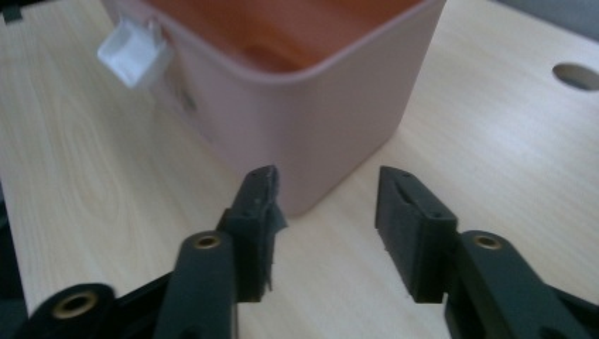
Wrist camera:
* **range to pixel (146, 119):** 292 millimetres.
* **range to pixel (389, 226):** 93 millimetres.
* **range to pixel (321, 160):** 194 millimetres.
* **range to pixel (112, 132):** 282 millimetres.
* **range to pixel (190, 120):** 254 millimetres.
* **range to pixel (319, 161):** 195 millimetres.
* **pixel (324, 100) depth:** 153 millimetres.
